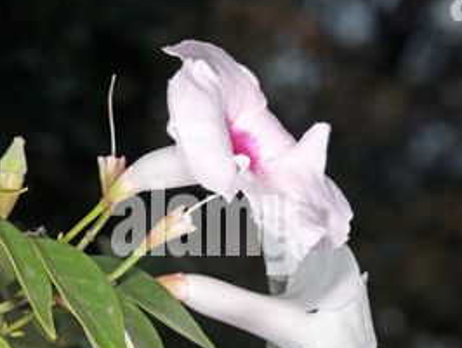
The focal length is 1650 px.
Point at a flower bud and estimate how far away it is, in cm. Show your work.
Location: (11, 178)
Edges: (2, 216), (19, 138)
Apparent span = sqrt((19 - 2)^2 + (216 - 138)^2) = 80 px
Actual span: about 2.0 cm
Distance = focal length * actual span / apparent span = 1650 * 2.0 / 80 = 41.2 cm
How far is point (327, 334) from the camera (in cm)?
42.8
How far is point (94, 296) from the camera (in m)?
0.369
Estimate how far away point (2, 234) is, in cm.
36.8
